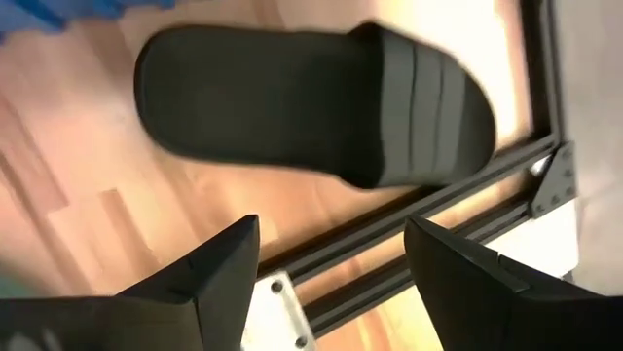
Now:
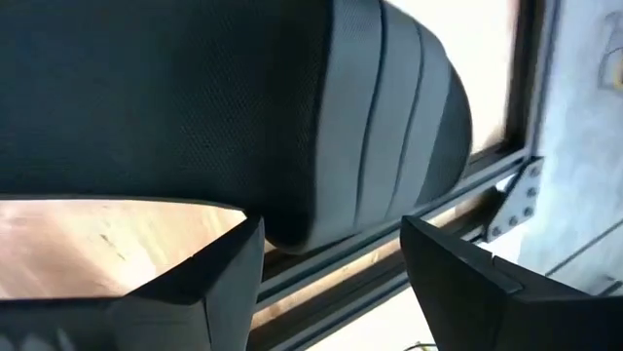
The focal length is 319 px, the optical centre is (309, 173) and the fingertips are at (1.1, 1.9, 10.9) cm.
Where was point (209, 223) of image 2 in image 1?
[310, 195]
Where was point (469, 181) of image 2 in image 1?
[503, 163]
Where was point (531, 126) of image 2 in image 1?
[553, 115]
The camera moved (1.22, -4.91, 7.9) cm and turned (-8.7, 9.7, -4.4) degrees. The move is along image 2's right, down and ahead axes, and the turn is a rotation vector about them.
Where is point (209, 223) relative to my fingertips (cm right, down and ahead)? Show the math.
Same point in image 1: (310, 195)
Lens distortion: small
Without the rotation = (310, 195) rotated by (8.7, -9.7, 4.4) degrees = (256, 144)
Shift in y = 144 - 223 = -79 px
Pixels from centre = 144 - 173 = -29 px
Depth = (focal length × move down - pixels from centre × move ahead) / shift = (319 × (-4.91) - (-29) × 7.9) / (-79) = (-1566.29 - (-229.1)) / (-79) = -1337.19 / (-79) = 16.9 cm
Right of the camera = (x - centre x) × depth / focal length = (209 - 309) × 16.9 / 319 = -5.3 cm
Down from the camera = (y - centre y) × depth / focal length = (223 - 173) × 16.9 / 319 = 2.6 cm
Offset = (right, down, depth) - fingertips = (-5.3, 2.6, 16.9) - (1.1, 1.9, 10.9) = (-6.4, 0.7, 6.0) cm
Between the fingers? no
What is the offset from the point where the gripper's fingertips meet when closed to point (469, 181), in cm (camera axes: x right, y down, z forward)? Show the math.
Same point in image 1: (503, 163)
Lens distortion: small
Without the rotation = (503, 163) rotated by (8.7, -9.7, 4.4) degrees = (439, 129)
Shift in y = 129 - 181 = -52 px
Pixels from centre = 129 - 173 = -44 px
Depth = (focal length × move down - pixels from centre × move ahead) / shift = (319 × (-4.91) - (-44) × 7.9) / (-52) = (-1566.29 - (-347.6)) / (-52) = -1218.69 / (-52) = 23.4 cm
Right of the camera = (x - centre x) × depth / focal length = (469 - 309) × 23.4 / 319 = 11.7 cm
Down from the camera = (y - centre y) × depth / focal length = (181 - 173) × 23.4 / 319 = 0.6 cm
Offset = (right, down, depth) - fingertips = (11.7, 0.6, 23.4) - (1.1, 1.9, 10.9) = (10.6, -1.3, 12.5) cm
Between the fingers? no
